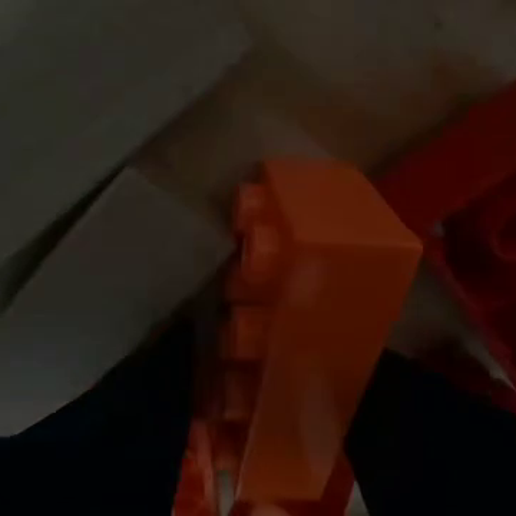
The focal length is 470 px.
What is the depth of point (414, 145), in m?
0.09
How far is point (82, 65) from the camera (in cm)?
6.6
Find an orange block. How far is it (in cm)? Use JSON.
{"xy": [320, 281], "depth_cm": 6.8}
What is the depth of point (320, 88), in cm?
8.1
